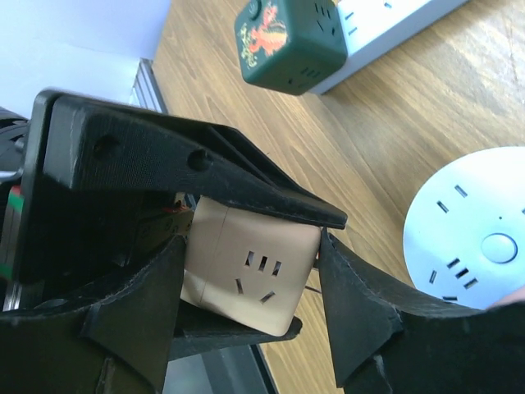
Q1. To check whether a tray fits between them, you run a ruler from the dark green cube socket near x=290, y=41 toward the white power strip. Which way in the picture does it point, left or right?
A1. Right

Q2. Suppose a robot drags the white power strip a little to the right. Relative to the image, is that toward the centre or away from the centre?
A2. Away from the centre

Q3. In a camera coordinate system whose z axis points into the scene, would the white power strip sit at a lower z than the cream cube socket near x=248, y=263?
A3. No

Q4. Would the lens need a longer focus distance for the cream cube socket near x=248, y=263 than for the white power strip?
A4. No

